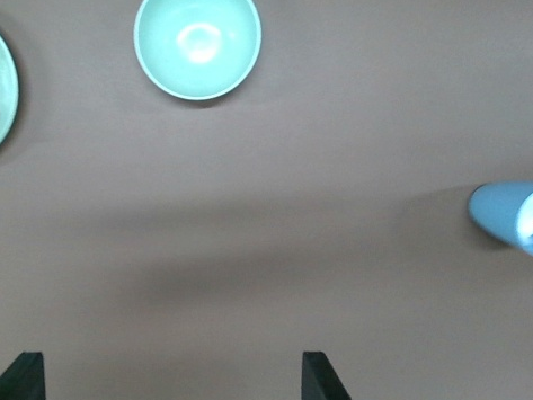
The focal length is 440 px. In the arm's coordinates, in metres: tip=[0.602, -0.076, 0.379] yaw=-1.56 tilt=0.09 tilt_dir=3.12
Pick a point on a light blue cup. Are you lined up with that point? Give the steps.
Light blue cup: at (515, 211)
Going straight down, the gripper lands at: (194, 191)
Offset right in the picture ≈ 0.335 m
Offset up in the picture ≈ -0.012 m
Picture right, in the arm's axes = (cos(yaw), sin(yaw)) = (cos(-1.56), sin(-1.56)) = (0.011, -1.000)
Picture up, in the arm's axes = (-sin(yaw), cos(yaw)) = (1.000, 0.011)
Move = offset right × picture right + offset up × picture up = 0.335 × (0.011, -1.000) + (-0.012) × (1.000, 0.011) = (-0.008, -0.335) m
Goal = tip + move = (0.602, -0.076) + (-0.008, -0.335) = (0.594, -0.411) m
Distance to move = √((-0.008)² + (-0.335)²) = 0.335 m
Lined up (within 0.02 m)? 0.335 ≥ 0.02, so no
